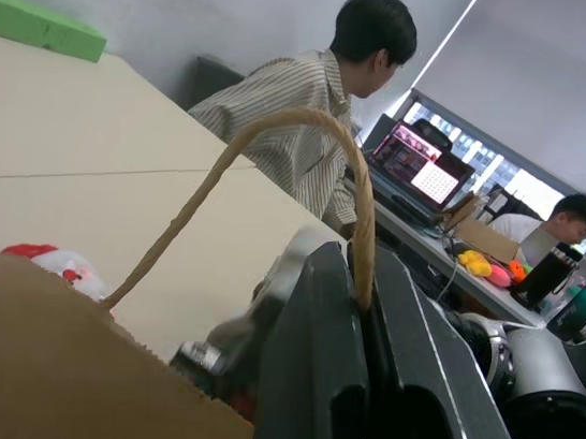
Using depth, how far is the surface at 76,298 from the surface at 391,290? Somewhere around 10.1 centimetres.
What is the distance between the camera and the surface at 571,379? Maybe 26.1 centimetres.
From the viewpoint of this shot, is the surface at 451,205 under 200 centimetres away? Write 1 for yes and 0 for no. 1
